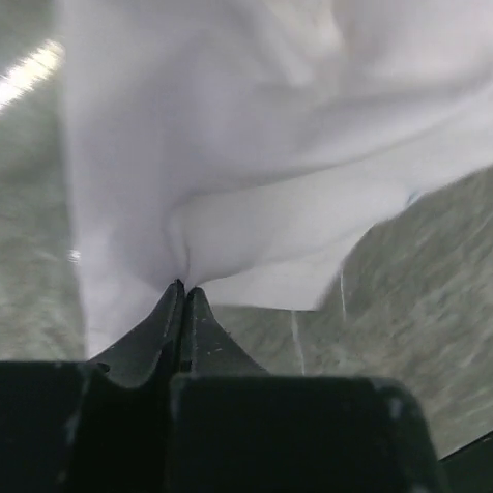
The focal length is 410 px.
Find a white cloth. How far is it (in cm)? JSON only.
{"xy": [245, 131], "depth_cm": 17.1}
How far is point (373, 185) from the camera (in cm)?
19.5
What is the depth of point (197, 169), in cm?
17.7
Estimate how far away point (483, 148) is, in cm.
19.8
